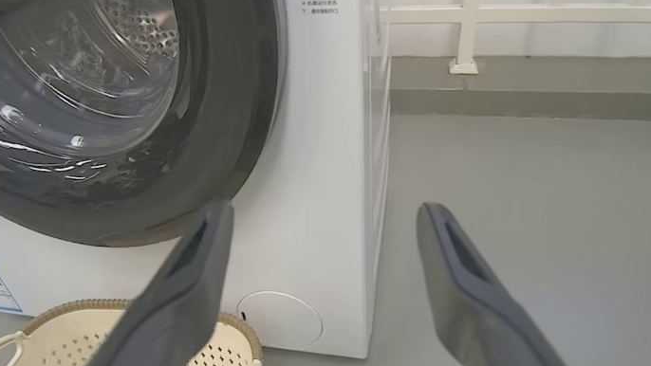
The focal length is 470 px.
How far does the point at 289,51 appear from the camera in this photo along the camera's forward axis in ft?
1.22

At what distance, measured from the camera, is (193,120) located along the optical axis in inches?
15.51

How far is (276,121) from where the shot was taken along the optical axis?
409 mm

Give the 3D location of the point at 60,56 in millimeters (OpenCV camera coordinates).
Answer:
(-271, -129, 457)

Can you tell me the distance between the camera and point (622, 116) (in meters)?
1.06

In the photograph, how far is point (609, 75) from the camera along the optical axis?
1094 millimetres

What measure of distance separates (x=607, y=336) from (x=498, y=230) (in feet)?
0.72

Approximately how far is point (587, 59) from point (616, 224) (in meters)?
0.59

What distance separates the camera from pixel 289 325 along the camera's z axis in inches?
22.14

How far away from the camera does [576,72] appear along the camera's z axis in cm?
111.3

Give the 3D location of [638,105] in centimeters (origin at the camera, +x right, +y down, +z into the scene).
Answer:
(69.8, -17.2, 103.4)

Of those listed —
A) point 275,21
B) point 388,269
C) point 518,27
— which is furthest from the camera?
point 518,27

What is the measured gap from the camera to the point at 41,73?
47.0 centimetres

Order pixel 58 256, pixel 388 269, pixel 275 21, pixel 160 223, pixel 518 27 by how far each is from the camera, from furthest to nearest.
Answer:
1. pixel 518 27
2. pixel 388 269
3. pixel 58 256
4. pixel 160 223
5. pixel 275 21

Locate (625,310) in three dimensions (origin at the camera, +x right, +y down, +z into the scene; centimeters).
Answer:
(39.7, 16.8, 63.5)

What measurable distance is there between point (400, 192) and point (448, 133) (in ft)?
0.85

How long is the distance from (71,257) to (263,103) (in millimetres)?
362

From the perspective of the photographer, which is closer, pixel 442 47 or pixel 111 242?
pixel 111 242

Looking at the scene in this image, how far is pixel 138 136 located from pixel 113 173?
43 mm

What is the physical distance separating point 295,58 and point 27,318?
23.39 inches

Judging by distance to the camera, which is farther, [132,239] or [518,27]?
[518,27]

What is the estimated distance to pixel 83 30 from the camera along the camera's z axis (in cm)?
43.5

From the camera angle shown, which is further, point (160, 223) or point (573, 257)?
point (573, 257)
